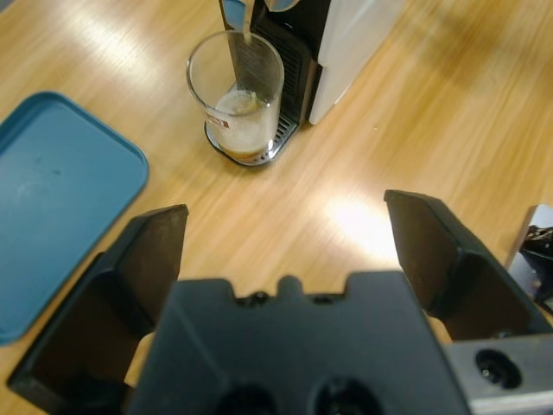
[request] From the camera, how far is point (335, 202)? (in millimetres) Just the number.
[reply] 290
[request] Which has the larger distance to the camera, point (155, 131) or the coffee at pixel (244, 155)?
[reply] point (155, 131)
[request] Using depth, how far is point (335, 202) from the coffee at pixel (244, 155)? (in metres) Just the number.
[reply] 0.114
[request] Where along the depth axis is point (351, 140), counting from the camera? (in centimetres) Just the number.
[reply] 30.5
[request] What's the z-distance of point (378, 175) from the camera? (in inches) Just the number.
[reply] 11.8
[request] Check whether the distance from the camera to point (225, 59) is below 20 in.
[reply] Yes.
